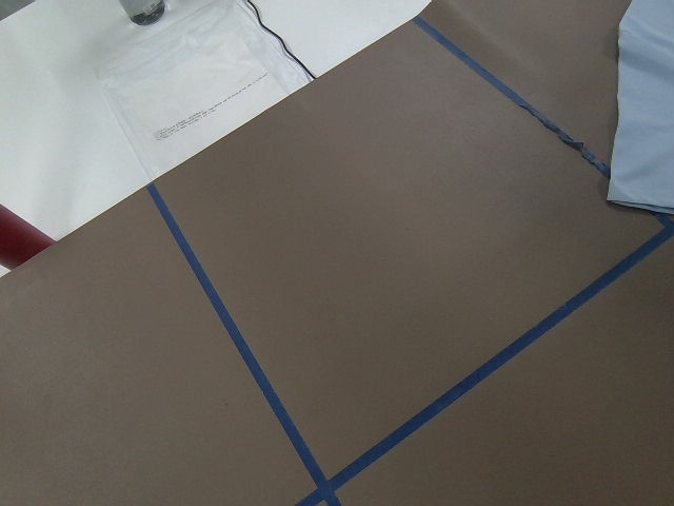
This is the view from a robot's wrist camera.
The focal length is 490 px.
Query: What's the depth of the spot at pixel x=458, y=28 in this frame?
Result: about 61.6 centimetres
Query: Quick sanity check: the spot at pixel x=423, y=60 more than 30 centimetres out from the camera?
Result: yes
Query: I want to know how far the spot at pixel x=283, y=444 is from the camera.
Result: about 43.6 centimetres
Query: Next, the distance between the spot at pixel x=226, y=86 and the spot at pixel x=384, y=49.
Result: about 28.9 centimetres
